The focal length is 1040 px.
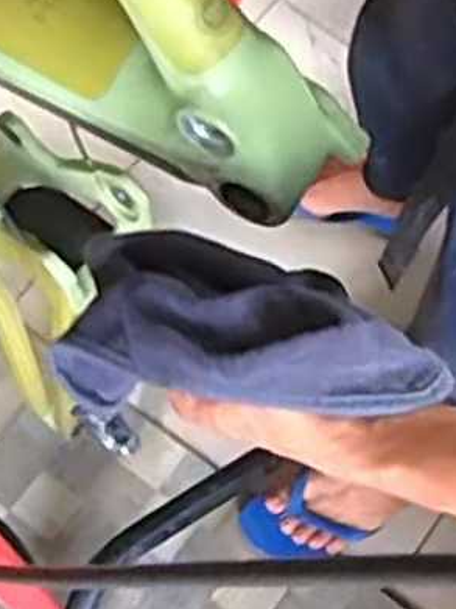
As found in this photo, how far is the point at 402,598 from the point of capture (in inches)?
48.35

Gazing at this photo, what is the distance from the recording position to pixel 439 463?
468 millimetres

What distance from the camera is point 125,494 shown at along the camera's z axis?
1252 millimetres

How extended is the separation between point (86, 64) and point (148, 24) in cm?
9.4

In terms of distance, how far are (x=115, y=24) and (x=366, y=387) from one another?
261 mm

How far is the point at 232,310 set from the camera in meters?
0.501

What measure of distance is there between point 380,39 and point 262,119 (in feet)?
1.307

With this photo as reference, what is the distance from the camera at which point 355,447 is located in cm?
48.9

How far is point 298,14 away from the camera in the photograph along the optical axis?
1.501 metres

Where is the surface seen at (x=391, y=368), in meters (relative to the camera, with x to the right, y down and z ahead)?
(0.078, 0.031, 0.498)

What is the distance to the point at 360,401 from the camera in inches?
19.44

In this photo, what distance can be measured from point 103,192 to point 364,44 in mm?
278

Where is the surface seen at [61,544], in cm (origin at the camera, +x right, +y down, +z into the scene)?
(-20.3, 29.1, 123.5)

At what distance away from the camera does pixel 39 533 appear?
4.050 ft

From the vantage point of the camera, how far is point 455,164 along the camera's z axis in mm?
598

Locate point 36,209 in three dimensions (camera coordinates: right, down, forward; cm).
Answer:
(-16.8, -8.2, 92.3)
